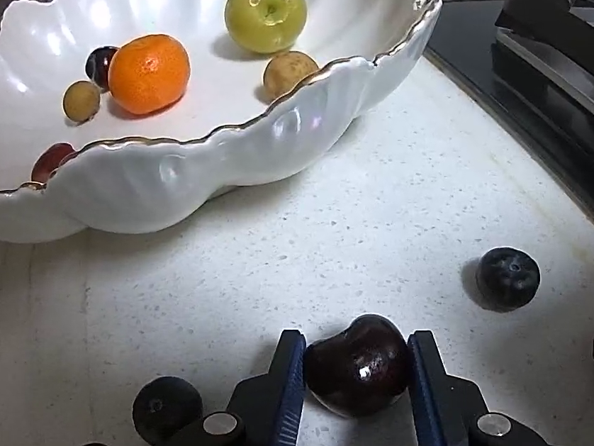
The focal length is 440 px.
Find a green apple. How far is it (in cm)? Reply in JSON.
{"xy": [266, 13], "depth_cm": 21.6}
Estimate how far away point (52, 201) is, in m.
0.098
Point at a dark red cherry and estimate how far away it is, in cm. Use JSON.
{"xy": [358, 378], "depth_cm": 10.7}
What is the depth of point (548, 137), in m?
0.201
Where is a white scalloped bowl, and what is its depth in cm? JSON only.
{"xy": [191, 184], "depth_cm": 11.8}
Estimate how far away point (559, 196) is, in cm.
17.9
